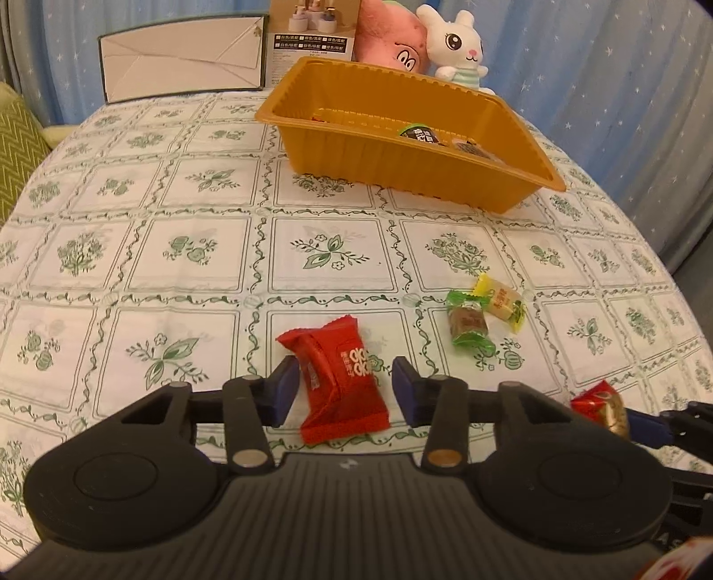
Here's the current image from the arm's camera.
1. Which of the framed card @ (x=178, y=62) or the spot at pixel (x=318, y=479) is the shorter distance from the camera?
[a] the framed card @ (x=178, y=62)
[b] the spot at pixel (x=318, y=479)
[b] the spot at pixel (x=318, y=479)
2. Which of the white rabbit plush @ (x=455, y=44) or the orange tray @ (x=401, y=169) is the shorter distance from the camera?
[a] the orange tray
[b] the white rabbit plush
[a] the orange tray
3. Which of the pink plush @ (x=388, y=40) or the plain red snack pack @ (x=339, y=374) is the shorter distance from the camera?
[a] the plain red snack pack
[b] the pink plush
[a] the plain red snack pack
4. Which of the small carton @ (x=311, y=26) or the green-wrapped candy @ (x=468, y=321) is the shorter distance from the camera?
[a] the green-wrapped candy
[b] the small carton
[a] the green-wrapped candy
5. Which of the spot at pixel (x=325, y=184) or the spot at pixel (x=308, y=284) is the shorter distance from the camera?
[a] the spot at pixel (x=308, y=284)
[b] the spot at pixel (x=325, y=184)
[a] the spot at pixel (x=308, y=284)
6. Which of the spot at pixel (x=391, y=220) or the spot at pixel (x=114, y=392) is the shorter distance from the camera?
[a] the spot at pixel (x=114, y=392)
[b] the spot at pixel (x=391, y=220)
[a] the spot at pixel (x=114, y=392)
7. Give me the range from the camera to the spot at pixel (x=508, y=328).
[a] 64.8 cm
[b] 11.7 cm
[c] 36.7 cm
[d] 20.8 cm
[d] 20.8 cm
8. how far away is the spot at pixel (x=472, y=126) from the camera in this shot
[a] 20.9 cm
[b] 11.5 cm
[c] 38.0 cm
[c] 38.0 cm
